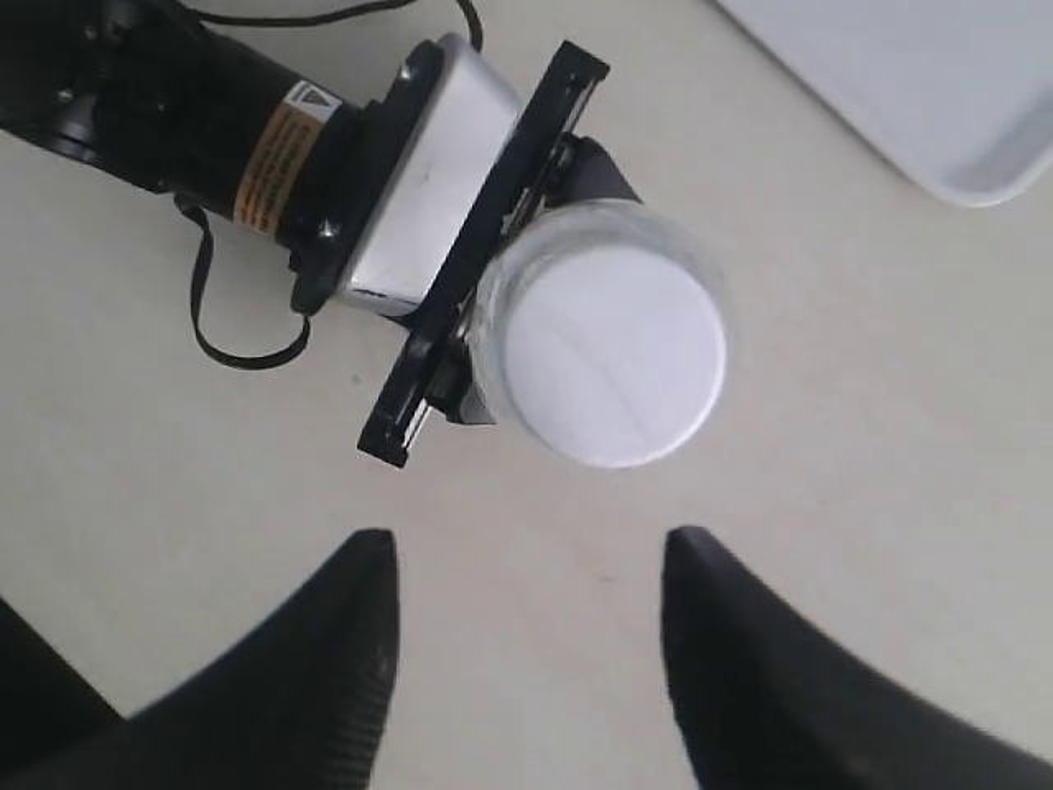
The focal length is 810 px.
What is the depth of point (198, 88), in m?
0.275
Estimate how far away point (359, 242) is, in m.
0.220
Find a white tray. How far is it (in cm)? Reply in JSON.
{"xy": [941, 81], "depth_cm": 37.9}
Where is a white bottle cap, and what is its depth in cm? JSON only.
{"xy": [612, 338], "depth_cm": 14.8}
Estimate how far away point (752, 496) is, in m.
0.375
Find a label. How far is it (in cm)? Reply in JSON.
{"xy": [305, 111], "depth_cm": 28.0}
